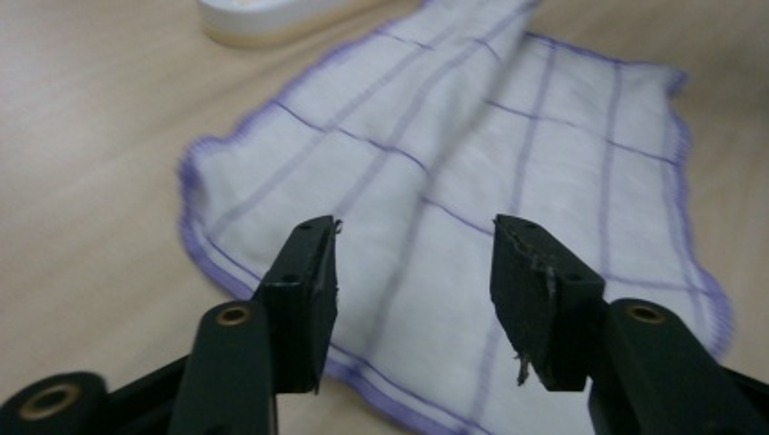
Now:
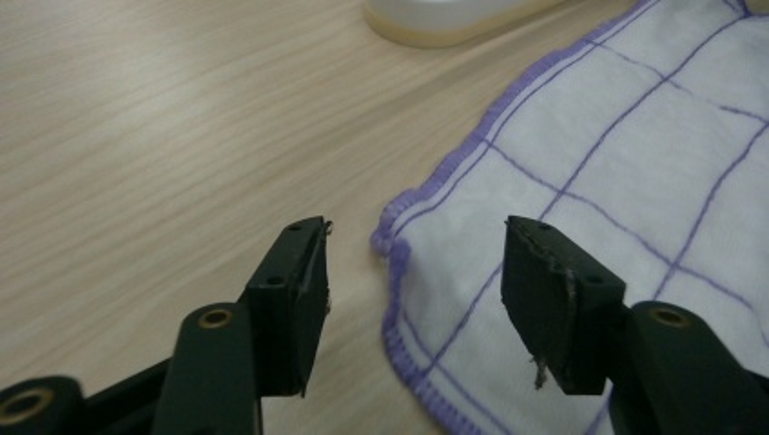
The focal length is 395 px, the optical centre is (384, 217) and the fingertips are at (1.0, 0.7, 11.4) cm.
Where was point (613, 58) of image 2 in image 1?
[389, 40]
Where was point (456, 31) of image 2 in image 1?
[274, 34]
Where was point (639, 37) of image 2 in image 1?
[413, 24]
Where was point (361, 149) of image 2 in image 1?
[191, 126]
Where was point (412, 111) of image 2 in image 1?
[236, 95]
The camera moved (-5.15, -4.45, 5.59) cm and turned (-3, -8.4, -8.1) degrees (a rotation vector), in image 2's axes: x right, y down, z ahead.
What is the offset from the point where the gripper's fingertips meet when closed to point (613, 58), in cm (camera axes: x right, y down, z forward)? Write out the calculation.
Same point in image 1: (389, 40)
Lens distortion: small
Corrected for the turn = (389, 40) rotated by (3, 8.4, 8.1) degrees = (476, 18)
Disparity in x = 476 - 613 = -137 px
Pixels from centre = 476 - 384 = 92 px
Depth = (focal length * move right - pixels from centre * move ahead) / disparity = (395 * (-5.15) - 92 * 5.59) / (-137) = (-2034.25 - 514.28) / (-137) = -2548.53 / (-137) = 18.6 cm
Right of the camera ≈ 11.0 cm
Down from the camera ≈ -7.5 cm
From the fingertips = (right, down, depth) - fingertips = (11.0, -7.5, 18.6) - (1.0, 0.7, 11.4) = (10.0, -8.2, 7.2) cm
If I closed now, would that point be between the fingertips? no
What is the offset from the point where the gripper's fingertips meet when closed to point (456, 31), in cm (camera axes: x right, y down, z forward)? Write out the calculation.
Same point in image 1: (274, 34)
Lens distortion: small
Corrected for the turn = (274, 34) rotated by (3, 8.4, 8.1) degrees = (360, 3)
Disparity in x = 360 - 456 = -96 px
Pixels from centre = 360 - 384 = -24 px
Depth = (focal length * move right - pixels from centre * move ahead) / disparity = (395 * (-5.15) - (-24) * 5.59) / (-96) = (-2034.25 - (-134.16)) / (-96) = -1900.09 / (-96) = 19.8 cm
Right of the camera = (x - centre x) * depth / focal length = (456 - 384) * 19.8 / 395 = 3.6 cm
Down from the camera = (y - centre y) * depth / focal length = (31 - 217) * 19.8 / 395 = -9.3 cm
From the fingertips = (right, down, depth) - fingertips = (3.6, -9.3, 19.8) - (1.0, 0.7, 11.4) = (2.6, -10.0, 8.4) cm
If I closed now, would that point be between the fingertips? no
